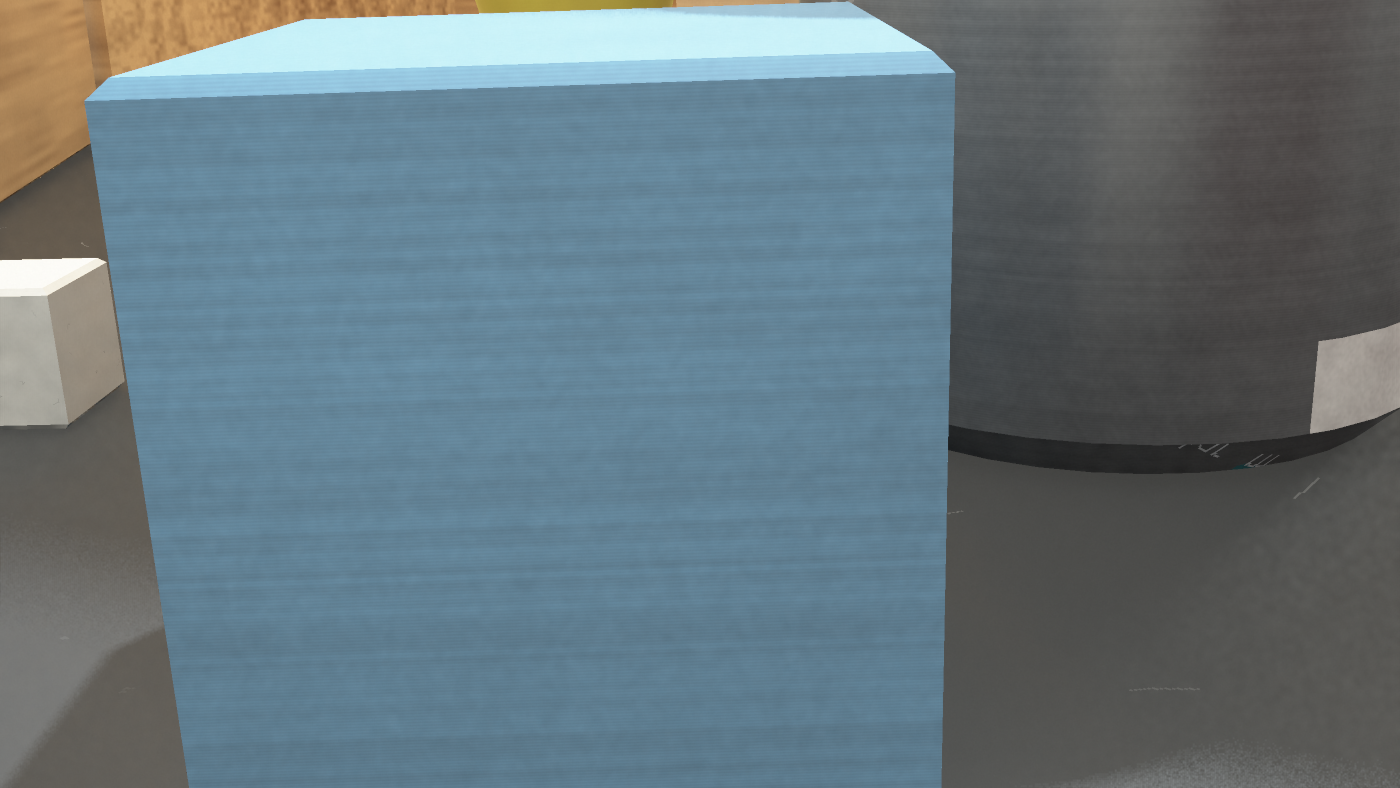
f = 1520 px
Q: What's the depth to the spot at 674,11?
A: about 15cm
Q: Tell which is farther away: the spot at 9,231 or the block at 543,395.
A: the spot at 9,231
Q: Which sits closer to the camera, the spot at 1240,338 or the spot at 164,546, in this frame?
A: the spot at 164,546
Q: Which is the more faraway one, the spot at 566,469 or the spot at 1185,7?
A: the spot at 1185,7
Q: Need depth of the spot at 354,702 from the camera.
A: about 12cm
